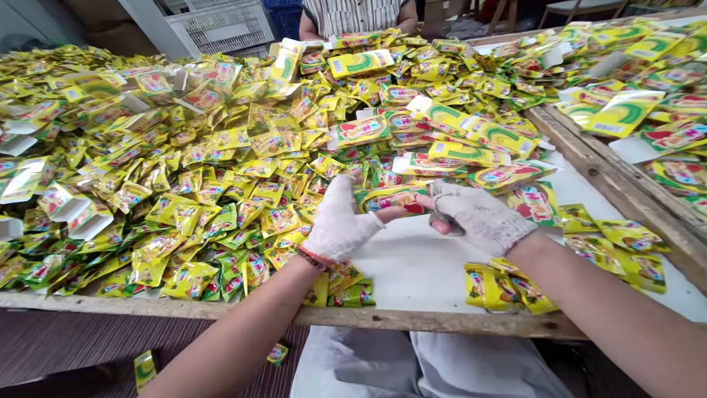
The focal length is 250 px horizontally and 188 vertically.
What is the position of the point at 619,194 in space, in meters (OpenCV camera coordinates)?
(0.368, -0.012, 0.368)

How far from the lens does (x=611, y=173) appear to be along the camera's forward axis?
38.6cm

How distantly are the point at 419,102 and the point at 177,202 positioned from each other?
19.13 inches

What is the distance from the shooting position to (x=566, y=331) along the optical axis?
0.894 feet

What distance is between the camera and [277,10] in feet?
4.758

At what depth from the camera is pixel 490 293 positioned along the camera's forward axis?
0.314m

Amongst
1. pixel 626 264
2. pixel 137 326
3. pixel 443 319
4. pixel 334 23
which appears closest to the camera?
pixel 443 319

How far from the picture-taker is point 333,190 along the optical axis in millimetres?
313

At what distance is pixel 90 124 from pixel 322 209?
2.033 feet

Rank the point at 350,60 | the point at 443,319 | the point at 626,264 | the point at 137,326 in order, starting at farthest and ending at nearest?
the point at 137,326, the point at 350,60, the point at 626,264, the point at 443,319

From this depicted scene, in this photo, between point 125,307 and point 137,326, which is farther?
point 137,326

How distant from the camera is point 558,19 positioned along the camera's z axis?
5.845 feet

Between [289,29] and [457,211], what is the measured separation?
245.2 centimetres

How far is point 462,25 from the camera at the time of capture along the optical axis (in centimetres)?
236.0

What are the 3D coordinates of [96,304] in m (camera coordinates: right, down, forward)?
(-0.352, 0.190, 0.345)

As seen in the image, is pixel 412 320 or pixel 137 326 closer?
pixel 412 320

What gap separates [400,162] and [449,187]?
0.508 ft

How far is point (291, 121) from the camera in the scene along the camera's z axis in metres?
0.457

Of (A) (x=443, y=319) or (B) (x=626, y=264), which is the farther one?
(B) (x=626, y=264)

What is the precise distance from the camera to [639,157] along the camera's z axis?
0.424m

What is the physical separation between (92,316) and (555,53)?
6.535ft

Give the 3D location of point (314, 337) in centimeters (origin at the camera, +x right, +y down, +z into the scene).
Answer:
(-7.9, 35.0, 53.0)

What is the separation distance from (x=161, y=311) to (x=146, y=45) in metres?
2.823
